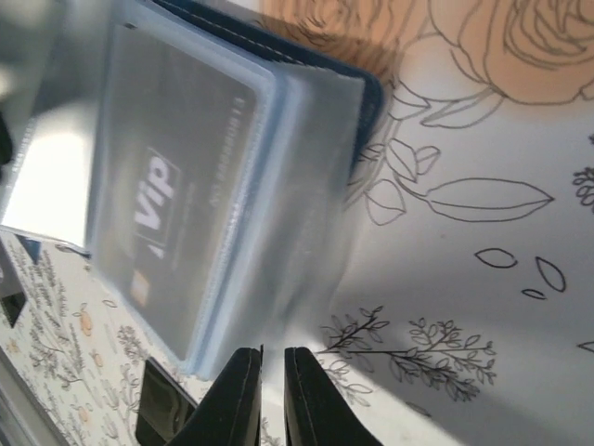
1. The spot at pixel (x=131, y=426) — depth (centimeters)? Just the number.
18.1
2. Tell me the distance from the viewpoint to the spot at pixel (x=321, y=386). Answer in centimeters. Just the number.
7.1
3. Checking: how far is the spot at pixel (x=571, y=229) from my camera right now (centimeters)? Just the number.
6.9
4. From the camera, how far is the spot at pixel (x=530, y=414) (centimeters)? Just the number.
7.8
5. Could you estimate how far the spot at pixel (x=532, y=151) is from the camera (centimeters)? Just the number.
6.9
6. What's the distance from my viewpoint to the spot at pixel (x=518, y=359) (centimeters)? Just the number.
7.7
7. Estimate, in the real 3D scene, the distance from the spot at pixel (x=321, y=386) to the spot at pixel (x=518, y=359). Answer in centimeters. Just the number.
3.8
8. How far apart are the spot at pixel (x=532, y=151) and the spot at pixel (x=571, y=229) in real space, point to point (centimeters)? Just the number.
1.4
